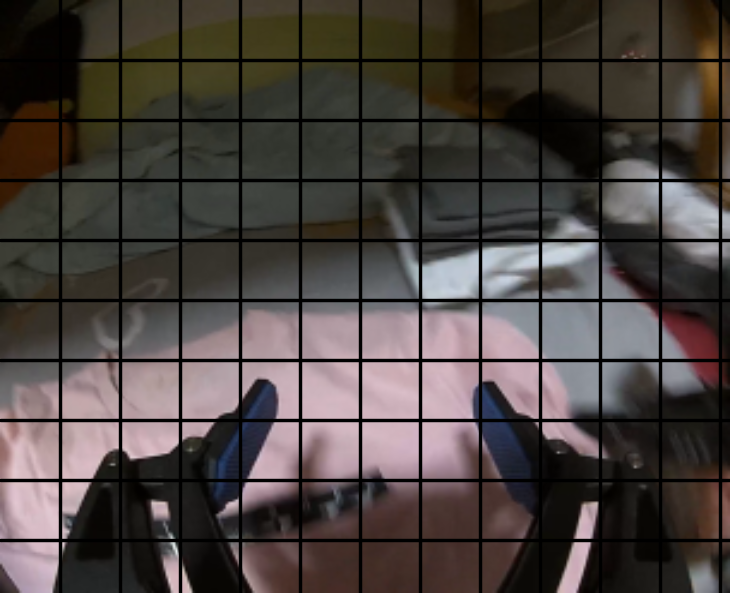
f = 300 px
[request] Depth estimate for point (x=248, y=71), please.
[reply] About 0.701 m.
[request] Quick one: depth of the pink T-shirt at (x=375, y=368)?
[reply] About 0.211 m.
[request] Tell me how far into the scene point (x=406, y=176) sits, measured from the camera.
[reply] About 0.310 m.
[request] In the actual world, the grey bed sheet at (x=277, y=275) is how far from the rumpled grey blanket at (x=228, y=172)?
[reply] About 0.230 m.
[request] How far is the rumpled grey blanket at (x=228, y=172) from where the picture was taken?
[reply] About 0.421 m.
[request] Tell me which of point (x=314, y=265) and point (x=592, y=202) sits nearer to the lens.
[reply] Point (x=314, y=265).
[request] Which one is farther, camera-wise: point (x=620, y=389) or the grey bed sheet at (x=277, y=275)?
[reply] The grey bed sheet at (x=277, y=275).
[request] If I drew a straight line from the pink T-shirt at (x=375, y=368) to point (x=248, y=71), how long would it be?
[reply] About 0.982 m.
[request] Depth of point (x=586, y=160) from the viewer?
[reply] About 0.460 m.
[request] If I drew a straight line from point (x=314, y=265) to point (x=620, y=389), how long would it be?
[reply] About 0.343 m.
